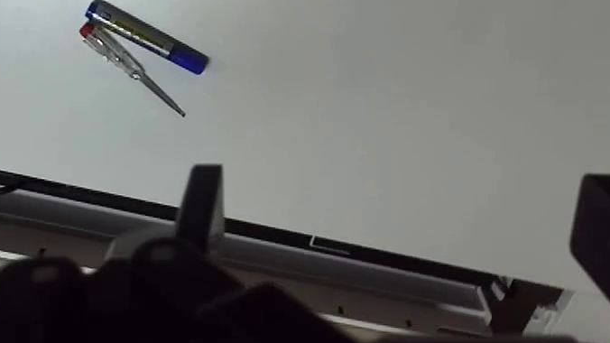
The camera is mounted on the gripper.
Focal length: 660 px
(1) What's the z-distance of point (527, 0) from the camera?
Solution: It's roughly 69 centimetres from the lens.
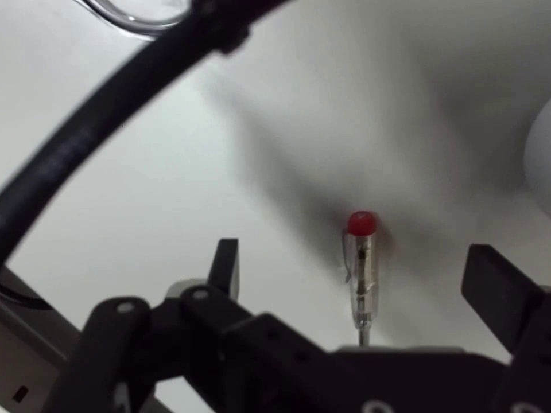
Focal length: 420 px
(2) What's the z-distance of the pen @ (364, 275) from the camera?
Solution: It's roughly 25 centimetres from the lens.
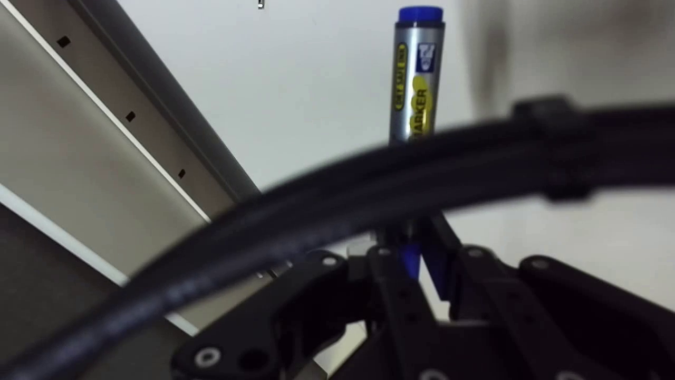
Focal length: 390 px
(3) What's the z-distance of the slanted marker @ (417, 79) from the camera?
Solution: It's roughly 14 centimetres from the lens.
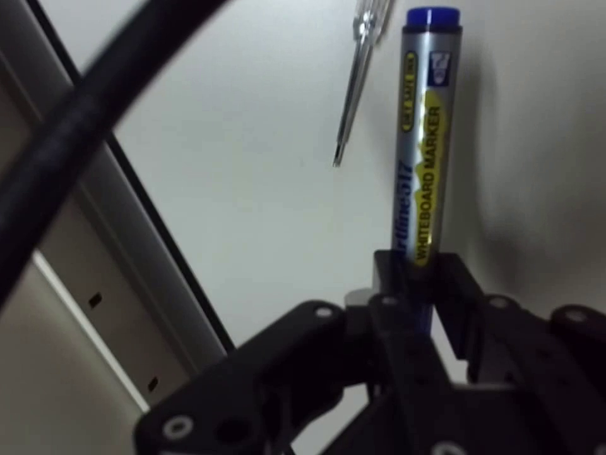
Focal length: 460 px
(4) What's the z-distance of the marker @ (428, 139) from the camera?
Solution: It's roughly 15 centimetres from the lens.
